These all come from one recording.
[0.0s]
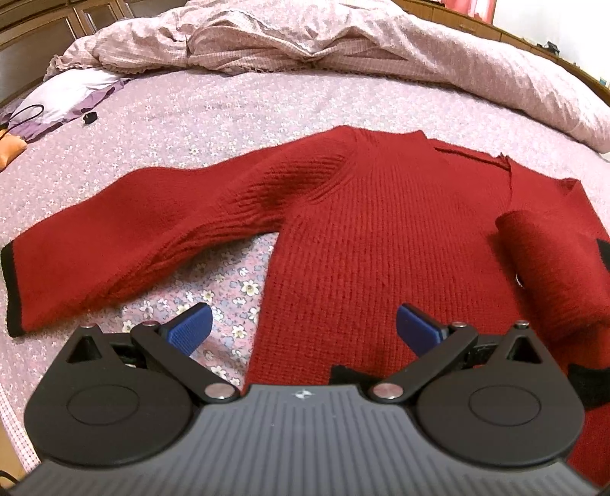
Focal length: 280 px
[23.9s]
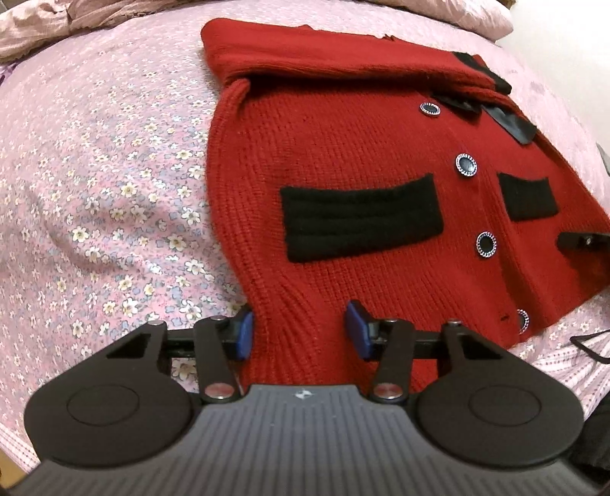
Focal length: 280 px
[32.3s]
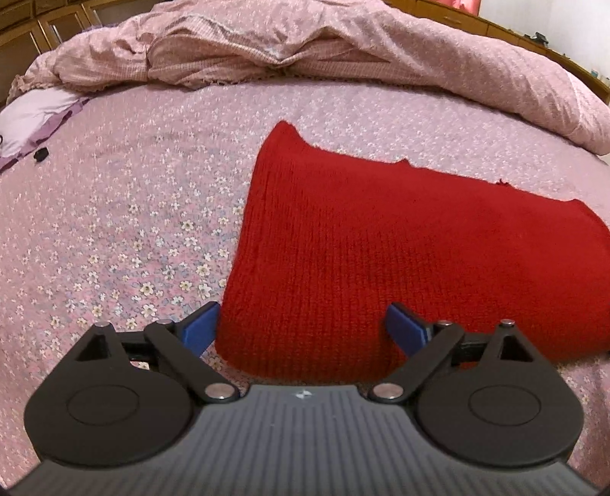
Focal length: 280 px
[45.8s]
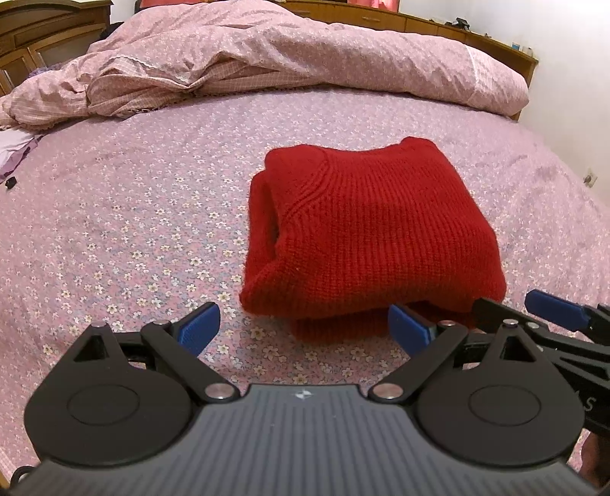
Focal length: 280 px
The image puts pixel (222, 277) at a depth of 0.252 meters.
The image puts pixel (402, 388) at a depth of 0.060 meters.
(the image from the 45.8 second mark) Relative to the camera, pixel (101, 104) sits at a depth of 0.524 meters.
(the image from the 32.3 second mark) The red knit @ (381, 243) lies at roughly 0.183 meters from the camera.
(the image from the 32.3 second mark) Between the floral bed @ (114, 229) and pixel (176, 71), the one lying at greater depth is pixel (176, 71).
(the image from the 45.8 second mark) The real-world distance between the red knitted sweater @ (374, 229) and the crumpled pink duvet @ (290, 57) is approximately 0.590 meters.
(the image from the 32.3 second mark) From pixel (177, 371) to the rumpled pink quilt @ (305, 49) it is 0.554 meters.
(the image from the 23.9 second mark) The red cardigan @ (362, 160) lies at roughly 0.197 meters from the camera.
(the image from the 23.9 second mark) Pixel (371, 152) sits 0.201 meters from the camera.
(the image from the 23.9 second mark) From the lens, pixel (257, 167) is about 0.178 meters away.
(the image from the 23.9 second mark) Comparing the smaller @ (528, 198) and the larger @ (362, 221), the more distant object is the smaller.
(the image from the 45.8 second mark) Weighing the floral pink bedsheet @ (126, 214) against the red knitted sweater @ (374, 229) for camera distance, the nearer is the red knitted sweater.
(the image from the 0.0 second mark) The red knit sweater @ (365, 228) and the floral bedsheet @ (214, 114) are 0.313 meters apart.
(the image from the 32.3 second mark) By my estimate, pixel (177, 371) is 0.065 meters from the camera.
